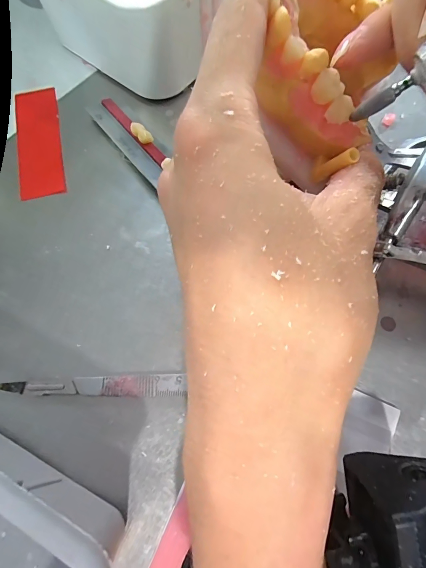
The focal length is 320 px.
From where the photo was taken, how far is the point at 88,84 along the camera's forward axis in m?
0.211

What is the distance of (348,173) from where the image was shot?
11.0 centimetres

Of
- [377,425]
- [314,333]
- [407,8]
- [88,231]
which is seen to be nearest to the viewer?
[314,333]

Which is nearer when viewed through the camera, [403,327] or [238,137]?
[238,137]

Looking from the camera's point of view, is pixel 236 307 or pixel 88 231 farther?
pixel 88 231

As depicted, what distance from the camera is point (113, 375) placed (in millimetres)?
146

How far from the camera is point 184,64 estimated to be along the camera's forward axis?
0.187 m

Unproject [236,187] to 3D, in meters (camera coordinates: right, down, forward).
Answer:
(0.006, -0.024, 0.082)

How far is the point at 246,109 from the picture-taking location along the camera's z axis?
0.087 meters

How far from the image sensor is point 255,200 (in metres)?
0.080

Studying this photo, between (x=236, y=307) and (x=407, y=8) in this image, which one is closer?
(x=236, y=307)

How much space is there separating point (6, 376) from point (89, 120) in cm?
14.9

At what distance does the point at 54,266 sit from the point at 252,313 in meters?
0.132

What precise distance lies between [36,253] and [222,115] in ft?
0.439

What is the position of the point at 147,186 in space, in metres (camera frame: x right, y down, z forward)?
(-0.036, -0.053, 0.177)

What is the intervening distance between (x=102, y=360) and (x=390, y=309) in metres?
0.140

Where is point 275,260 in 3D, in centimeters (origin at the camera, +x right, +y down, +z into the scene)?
(1.5, -0.6, 7.8)

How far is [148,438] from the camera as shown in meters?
0.141

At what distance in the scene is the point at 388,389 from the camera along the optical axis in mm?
144

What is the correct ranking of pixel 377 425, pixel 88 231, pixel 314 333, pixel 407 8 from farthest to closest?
1. pixel 88 231
2. pixel 377 425
3. pixel 407 8
4. pixel 314 333

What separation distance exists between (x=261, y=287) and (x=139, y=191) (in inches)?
4.85

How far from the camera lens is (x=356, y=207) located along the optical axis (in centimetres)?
9.7
